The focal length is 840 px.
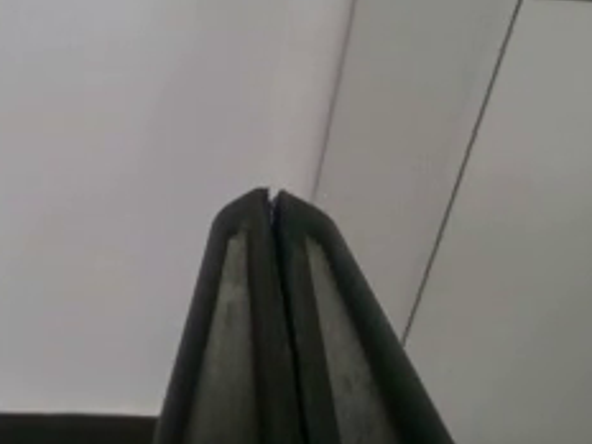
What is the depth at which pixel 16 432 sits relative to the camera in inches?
41.61

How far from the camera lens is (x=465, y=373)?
61.9 cm

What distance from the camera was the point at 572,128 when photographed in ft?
1.610

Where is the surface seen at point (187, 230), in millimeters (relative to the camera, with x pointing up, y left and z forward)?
(-10, 119, 889)

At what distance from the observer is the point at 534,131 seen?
491mm

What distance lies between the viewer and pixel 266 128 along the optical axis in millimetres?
830

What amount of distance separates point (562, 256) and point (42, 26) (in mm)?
480

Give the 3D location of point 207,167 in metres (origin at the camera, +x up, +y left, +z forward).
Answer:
(0.056, 0.093, 0.848)

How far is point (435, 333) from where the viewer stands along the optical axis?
1.927 feet

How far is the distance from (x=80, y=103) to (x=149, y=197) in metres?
0.129

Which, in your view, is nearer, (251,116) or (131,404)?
(251,116)

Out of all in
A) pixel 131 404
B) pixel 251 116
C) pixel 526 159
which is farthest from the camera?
pixel 131 404

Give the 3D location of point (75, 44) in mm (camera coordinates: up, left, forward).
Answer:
(162, 203, 746)

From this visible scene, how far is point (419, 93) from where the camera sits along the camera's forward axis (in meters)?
0.579

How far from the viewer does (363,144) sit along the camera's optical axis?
70.6 centimetres

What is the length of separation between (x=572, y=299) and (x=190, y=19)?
1.319ft

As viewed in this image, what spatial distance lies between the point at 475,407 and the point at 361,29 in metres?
0.328

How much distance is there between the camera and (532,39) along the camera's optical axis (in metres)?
0.458

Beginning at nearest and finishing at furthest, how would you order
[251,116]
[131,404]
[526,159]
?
[526,159] → [251,116] → [131,404]

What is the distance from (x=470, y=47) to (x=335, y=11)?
0.288 meters

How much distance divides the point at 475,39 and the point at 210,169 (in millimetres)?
410

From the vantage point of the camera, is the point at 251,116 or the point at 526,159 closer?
the point at 526,159

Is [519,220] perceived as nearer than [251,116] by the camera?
Yes
